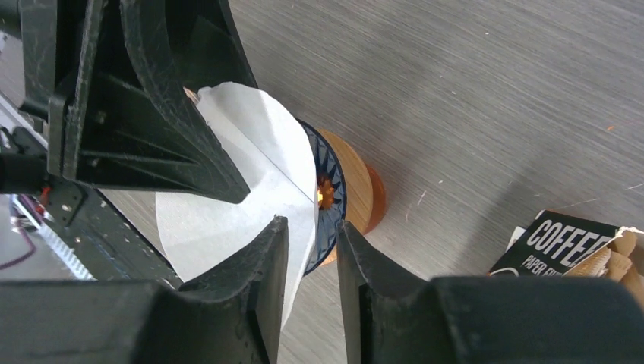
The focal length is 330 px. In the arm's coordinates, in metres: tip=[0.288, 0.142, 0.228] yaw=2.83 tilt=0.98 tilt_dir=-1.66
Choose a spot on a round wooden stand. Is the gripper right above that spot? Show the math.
Round wooden stand: at (365, 189)
Going straight down, the gripper lands at: (311, 225)
Offset right in the image ≈ 0.012 m
Offset up in the image ≈ 0.019 m
Image right, in the arm's axes = (cos(yaw), sin(yaw)) = (cos(2.83), sin(2.83)) = (-0.952, 0.307)
Image up, in the arm's axes = (-sin(yaw), cos(yaw)) = (-0.307, -0.952)
Move = offset right * image right + offset up * image up = 0.012 * (-0.952, 0.307) + 0.019 * (-0.307, -0.952) = (-0.017, -0.014) m
Goal = tip + move = (0.288, 0.142) + (-0.017, -0.014) = (0.271, 0.128) m
Distance to move = sqrt((-0.017)^2 + (-0.014)^2) = 0.022 m
Lined up (within 0.02 m)? 0.022 >= 0.02, so no
